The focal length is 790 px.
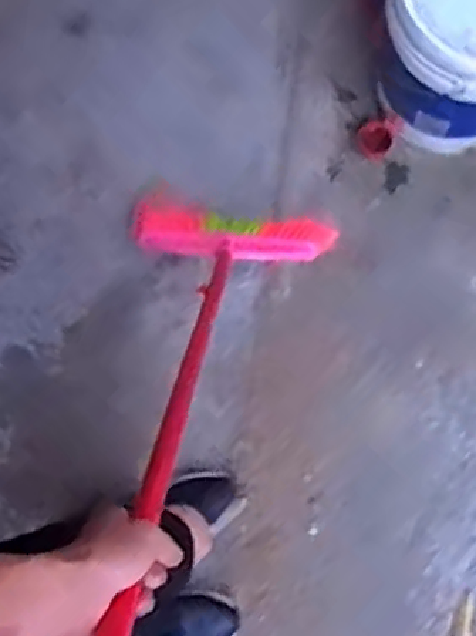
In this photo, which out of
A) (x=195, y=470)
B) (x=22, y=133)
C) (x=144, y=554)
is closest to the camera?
(x=144, y=554)

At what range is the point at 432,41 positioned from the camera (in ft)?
3.728

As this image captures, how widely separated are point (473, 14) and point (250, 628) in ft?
3.405

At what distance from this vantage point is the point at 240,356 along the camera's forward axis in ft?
4.595

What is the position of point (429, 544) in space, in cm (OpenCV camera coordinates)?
(33.0, 38.8, 136.6)

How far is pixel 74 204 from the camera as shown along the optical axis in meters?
1.456

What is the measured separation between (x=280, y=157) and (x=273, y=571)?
0.738 meters

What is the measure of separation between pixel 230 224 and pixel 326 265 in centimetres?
20.7

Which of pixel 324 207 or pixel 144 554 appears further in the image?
pixel 324 207

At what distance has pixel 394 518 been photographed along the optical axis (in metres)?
1.376

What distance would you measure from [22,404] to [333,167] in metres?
0.701

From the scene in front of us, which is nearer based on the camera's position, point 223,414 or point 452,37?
point 452,37

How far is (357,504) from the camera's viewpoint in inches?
54.35

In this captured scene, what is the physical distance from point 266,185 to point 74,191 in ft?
1.157

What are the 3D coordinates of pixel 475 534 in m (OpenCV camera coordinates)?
(0.410, 0.372, 1.363)

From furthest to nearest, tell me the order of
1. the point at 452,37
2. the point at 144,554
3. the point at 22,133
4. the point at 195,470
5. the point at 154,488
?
the point at 22,133 > the point at 195,470 > the point at 452,37 > the point at 154,488 > the point at 144,554

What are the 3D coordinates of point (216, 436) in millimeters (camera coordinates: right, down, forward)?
(-35, 201, 1372)

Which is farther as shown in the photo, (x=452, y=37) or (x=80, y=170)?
(x=80, y=170)

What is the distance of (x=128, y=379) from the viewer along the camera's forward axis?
1.394 m

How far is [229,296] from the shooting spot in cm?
139.5

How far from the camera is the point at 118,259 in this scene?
1.433 m

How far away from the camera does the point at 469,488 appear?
1.373 meters

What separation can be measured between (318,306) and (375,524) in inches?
15.37
